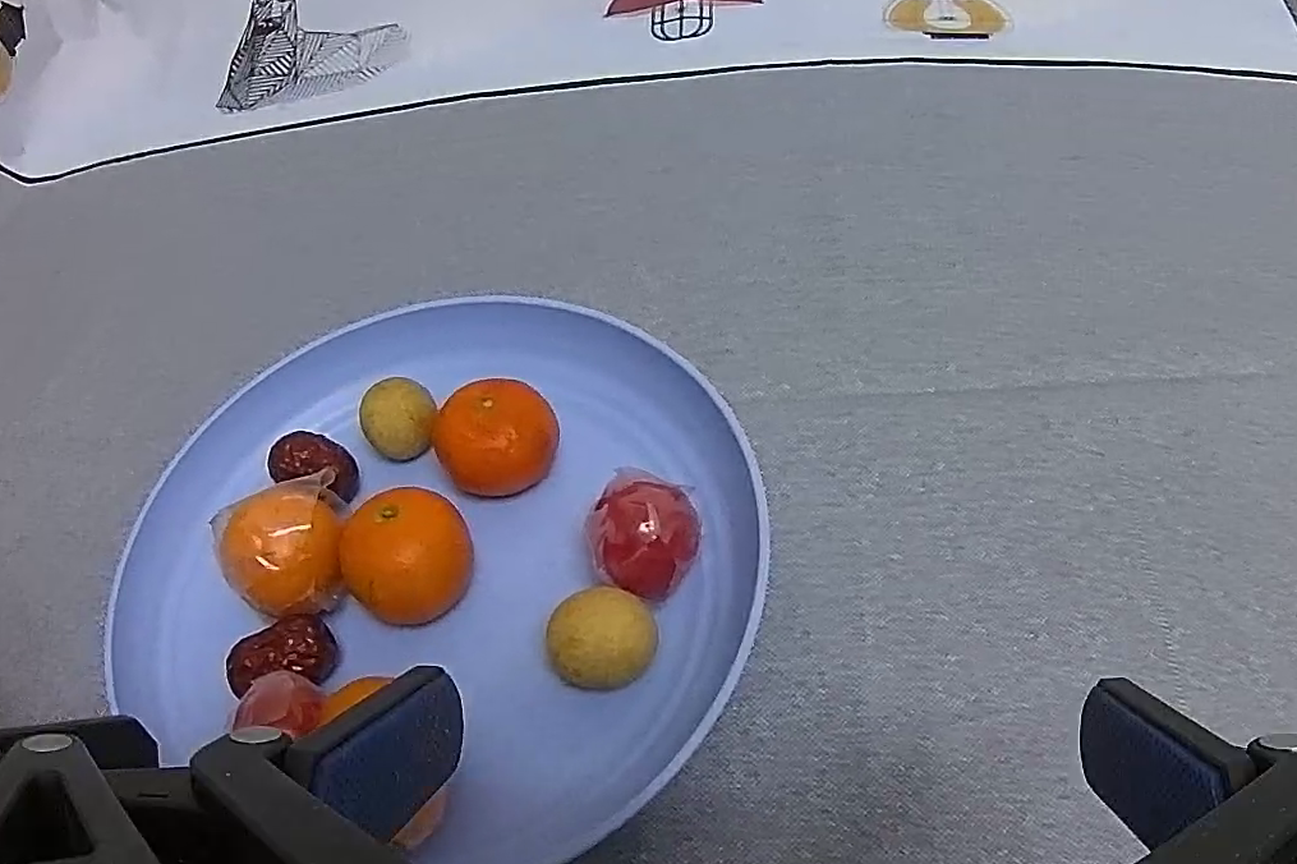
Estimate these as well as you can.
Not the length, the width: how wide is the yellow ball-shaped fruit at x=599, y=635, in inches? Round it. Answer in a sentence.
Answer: The real-world width of the yellow ball-shaped fruit at x=599, y=635 is close to 1 in.
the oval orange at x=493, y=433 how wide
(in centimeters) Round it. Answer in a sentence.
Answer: The physical width of the oval orange at x=493, y=433 comes out to 4 cm.
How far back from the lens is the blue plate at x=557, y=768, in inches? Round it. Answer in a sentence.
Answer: The blue plate at x=557, y=768 sits 9 in from the camera.
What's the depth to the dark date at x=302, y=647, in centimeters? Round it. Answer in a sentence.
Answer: The estimated depth of the dark date at x=302, y=647 from the camera is 24 cm.
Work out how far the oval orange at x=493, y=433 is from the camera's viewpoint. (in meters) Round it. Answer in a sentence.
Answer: The oval orange at x=493, y=433 sits 0.27 m from the camera.
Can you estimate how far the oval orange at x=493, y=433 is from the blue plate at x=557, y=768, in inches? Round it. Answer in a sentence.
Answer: The blue plate at x=557, y=768 and the oval orange at x=493, y=433 are 4 in apart.
